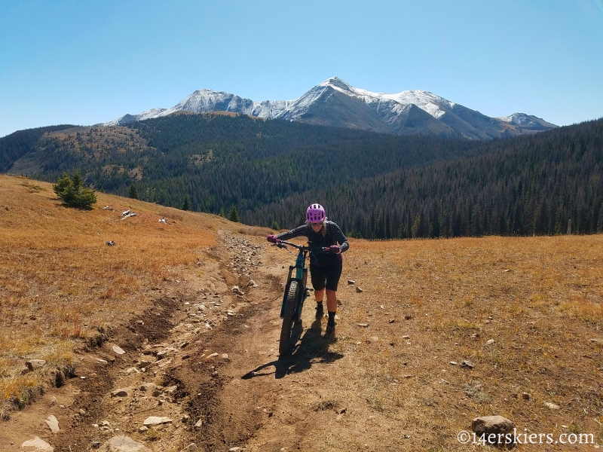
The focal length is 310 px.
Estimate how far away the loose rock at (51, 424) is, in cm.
518.0
